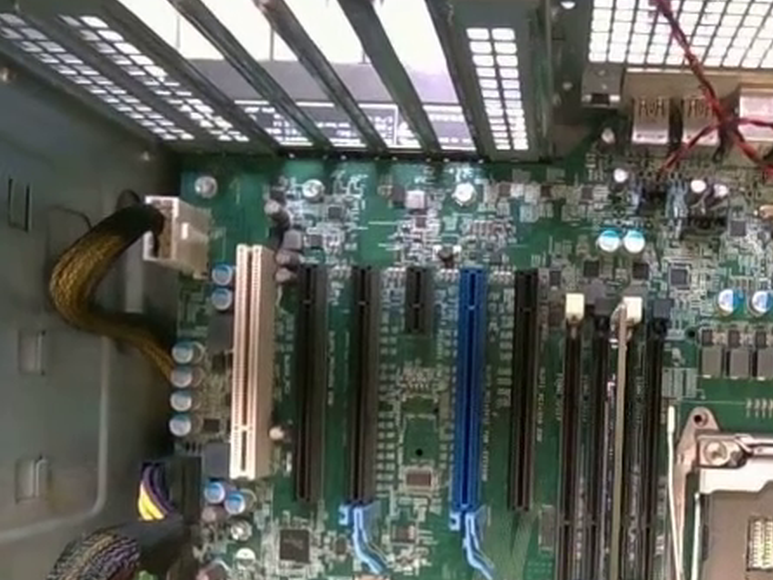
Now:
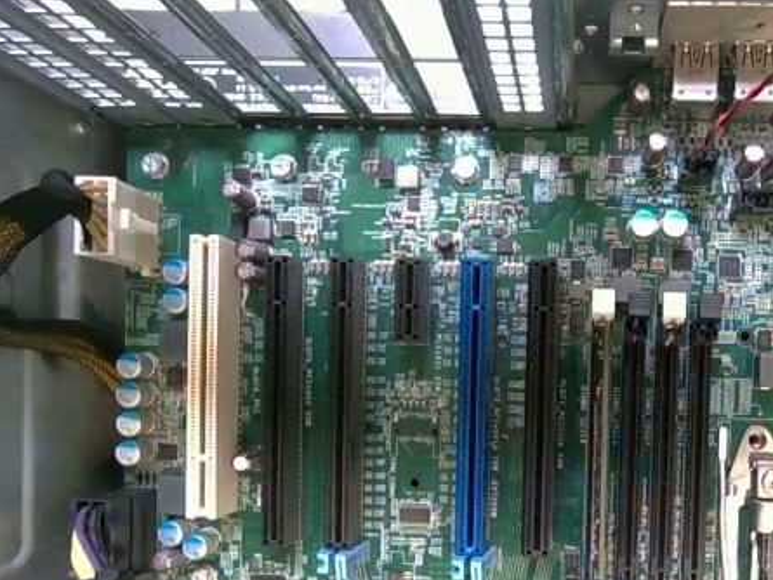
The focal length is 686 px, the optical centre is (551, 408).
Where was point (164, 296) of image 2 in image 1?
[212, 294]
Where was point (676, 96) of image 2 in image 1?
[635, 139]
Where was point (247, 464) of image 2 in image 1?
[281, 434]
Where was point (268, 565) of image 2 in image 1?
[295, 520]
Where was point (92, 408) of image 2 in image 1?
[150, 388]
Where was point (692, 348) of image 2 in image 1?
[648, 342]
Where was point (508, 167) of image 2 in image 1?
[499, 193]
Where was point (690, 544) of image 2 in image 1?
[645, 503]
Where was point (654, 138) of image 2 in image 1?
[617, 171]
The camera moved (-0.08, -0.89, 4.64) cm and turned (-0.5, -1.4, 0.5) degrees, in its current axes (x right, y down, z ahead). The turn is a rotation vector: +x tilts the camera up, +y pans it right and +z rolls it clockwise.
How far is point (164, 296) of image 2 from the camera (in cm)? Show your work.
In image 1: (212, 294)
Lens distortion: small
Without the rotation = (212, 294) rotated by (0.5, 1.4, -0.5) degrees = (231, 292)
Shift in x = 231 - 164 = 67 px
Pixels from centre = 231 - 551 = -320 px
Depth = (focal length × move right - pixels from centre × move ahead) / shift = (686 × (-0.08) - (-320) × 4.64) / 67 = (-54.88 - (-1484.8)) / 67 = 1429.92 / 67 = 21.3 cm
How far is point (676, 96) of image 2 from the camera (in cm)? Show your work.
In image 1: (635, 139)
Lens distortion: small
Without the rotation = (635, 139) rotated by (0.5, 1.4, -0.5) degrees = (650, 130)
Shift in y = 130 - 96 = 34 px
Pixels from centre = 130 - 408 = -278 px
Depth = (focal length × move down - pixels from centre × move ahead) / shift = (686 × (-0.89) - (-278) × 4.64) / 34 = (-610.54 - (-1289.92)) / 34 = 679.38 / 34 = 20.0 cm
